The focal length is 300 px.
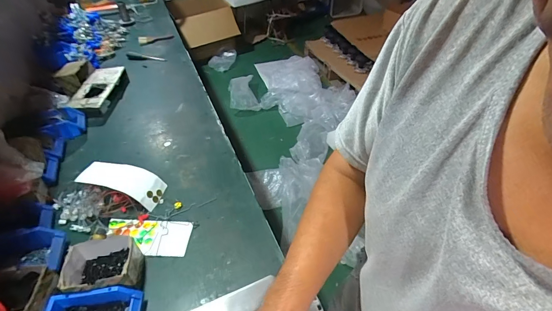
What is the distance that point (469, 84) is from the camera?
20.4 centimetres

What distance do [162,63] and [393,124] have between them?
1634 millimetres

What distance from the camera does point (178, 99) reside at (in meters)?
1.404

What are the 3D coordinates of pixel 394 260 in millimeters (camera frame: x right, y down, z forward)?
(107, 95, 273)

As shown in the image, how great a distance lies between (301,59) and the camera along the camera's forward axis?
2.820m

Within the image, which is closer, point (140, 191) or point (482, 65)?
point (482, 65)

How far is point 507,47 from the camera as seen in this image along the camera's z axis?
18.7 centimetres

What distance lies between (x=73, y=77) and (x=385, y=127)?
5.147 ft

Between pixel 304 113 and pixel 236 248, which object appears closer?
pixel 236 248

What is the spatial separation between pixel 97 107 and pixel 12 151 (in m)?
0.495

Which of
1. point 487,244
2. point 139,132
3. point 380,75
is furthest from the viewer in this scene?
point 139,132

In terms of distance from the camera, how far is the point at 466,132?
202 millimetres

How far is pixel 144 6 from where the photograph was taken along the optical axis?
2.445 metres

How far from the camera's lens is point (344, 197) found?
0.405 m

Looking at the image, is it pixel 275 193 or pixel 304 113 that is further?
pixel 304 113

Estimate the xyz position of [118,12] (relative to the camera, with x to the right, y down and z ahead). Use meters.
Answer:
(-1.159, -1.049, 2.228)

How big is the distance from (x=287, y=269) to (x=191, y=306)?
0.452 m

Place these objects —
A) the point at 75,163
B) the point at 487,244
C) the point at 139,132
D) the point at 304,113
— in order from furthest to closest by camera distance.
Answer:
the point at 304,113, the point at 139,132, the point at 75,163, the point at 487,244

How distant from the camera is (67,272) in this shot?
70.3cm

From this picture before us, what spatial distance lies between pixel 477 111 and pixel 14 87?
63.46 inches

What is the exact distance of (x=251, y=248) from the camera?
32.11 inches

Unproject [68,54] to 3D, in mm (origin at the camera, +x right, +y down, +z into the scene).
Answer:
(-1089, -530, 1583)

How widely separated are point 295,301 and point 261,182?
153.0cm
